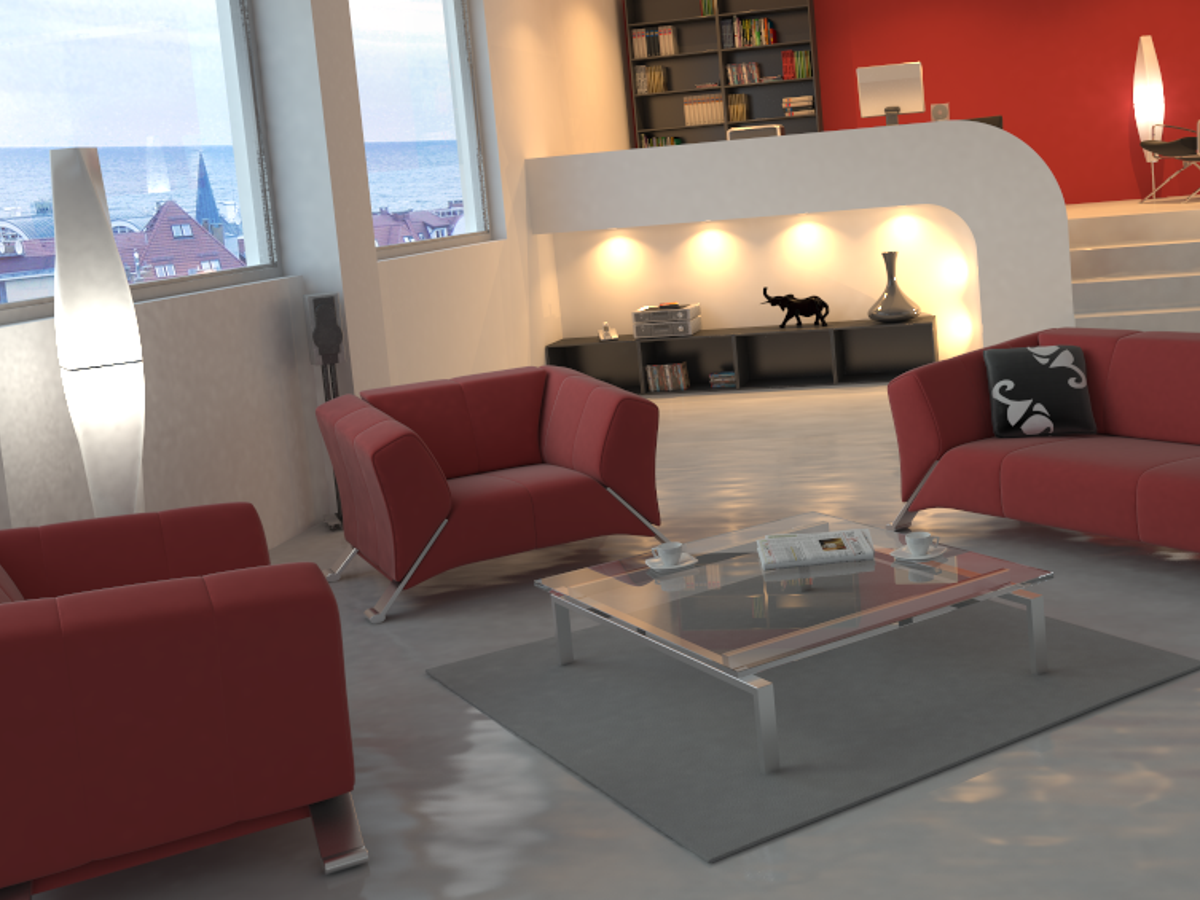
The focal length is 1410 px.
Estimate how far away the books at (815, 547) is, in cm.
447.4
